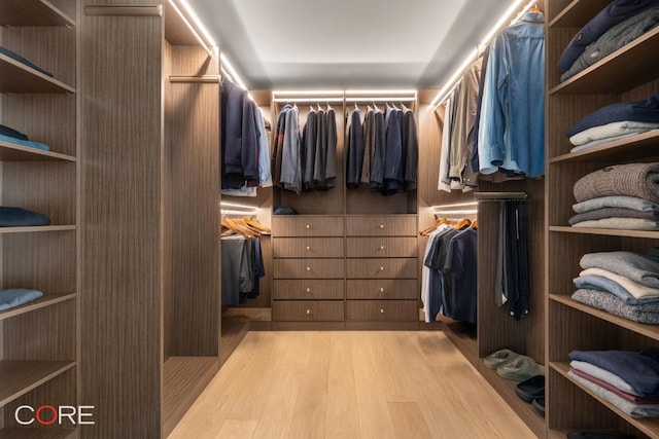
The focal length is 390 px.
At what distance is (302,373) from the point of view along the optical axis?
2.54m

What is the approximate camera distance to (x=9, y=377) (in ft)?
4.90

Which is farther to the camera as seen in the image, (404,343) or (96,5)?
(404,343)

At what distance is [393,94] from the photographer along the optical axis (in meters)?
3.72

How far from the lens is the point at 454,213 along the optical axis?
3.46 m

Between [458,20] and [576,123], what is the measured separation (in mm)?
1458

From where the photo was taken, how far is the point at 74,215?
1684 mm

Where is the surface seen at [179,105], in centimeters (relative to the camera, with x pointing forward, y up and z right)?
(258, 76, -100)

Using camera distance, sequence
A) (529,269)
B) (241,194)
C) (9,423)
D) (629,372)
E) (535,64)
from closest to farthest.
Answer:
(629,372) < (9,423) < (535,64) < (529,269) < (241,194)

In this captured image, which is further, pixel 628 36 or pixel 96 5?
pixel 96 5

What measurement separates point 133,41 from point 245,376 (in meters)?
2.00

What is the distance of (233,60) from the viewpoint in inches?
130

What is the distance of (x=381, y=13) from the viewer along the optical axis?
2.60 m

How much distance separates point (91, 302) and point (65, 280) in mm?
146

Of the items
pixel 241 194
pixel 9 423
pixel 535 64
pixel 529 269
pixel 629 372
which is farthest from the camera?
pixel 241 194

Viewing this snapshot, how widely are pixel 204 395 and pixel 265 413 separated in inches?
17.3

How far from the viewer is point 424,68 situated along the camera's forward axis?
11.4 ft

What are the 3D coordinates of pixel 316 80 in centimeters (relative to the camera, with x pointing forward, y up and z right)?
(373, 134, -12)

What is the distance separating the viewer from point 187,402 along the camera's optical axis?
2039 millimetres

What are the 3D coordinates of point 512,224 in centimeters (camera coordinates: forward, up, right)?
(238, -3, 113)

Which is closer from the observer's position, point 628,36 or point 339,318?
point 628,36

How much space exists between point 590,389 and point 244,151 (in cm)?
238

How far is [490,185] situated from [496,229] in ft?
0.95
